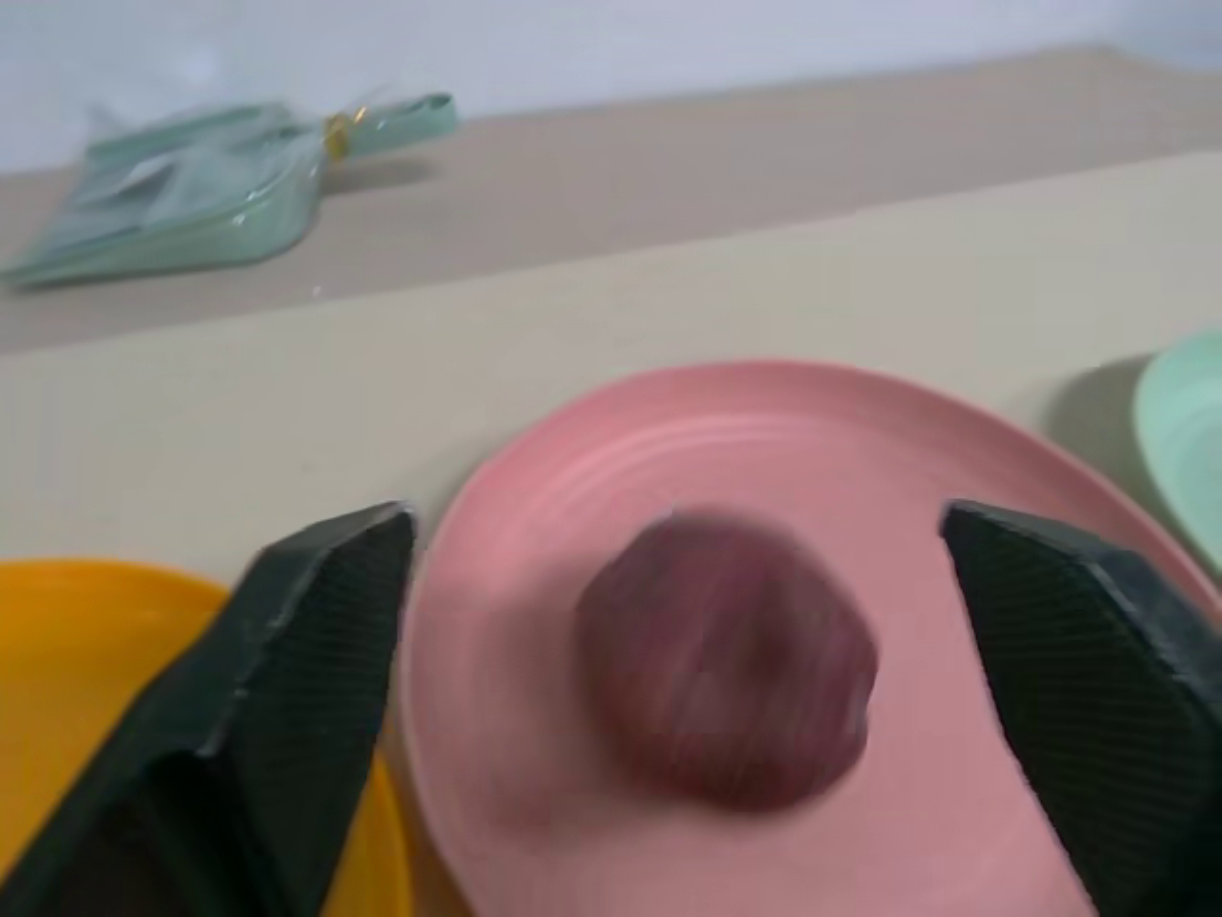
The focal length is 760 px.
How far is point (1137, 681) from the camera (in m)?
0.06
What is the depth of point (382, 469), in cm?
24.5
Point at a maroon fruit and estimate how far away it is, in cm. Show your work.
Position in the image: (726, 658)
Edges: (625, 548), (825, 789)
Apparent size = sqrt((825 - 625)**2 + (789 - 548)**2) = 313 px
True size ~ 6.4 cm
Distance = focal length * true size / apparent size = 760 * 6.4 / 313 = 15.5 cm
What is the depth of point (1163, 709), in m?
0.06
